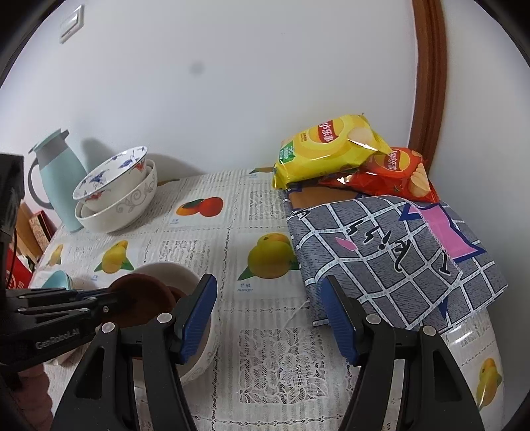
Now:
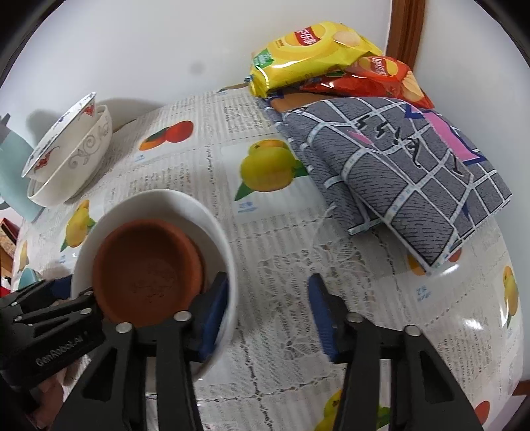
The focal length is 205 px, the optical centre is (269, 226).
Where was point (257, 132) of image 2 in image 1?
[271, 224]
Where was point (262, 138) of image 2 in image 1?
[273, 230]
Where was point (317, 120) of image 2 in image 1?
[309, 228]
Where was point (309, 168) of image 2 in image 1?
[300, 265]
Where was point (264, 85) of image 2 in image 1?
[285, 178]
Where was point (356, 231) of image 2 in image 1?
[319, 323]
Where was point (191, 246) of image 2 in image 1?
hidden
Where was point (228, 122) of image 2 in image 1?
[251, 207]
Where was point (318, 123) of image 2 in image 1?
[309, 231]
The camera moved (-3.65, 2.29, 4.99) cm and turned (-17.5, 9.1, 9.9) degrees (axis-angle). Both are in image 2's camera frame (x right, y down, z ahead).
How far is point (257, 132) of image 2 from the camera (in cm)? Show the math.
Match in image 1: (271, 224)
Lens distortion: too large to triangulate
Depth by eye ~ 22.0 cm
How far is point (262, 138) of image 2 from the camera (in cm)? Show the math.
Match in image 1: (273, 230)
Lens distortion: too large to triangulate
Depth by eye ~ 21.2 cm
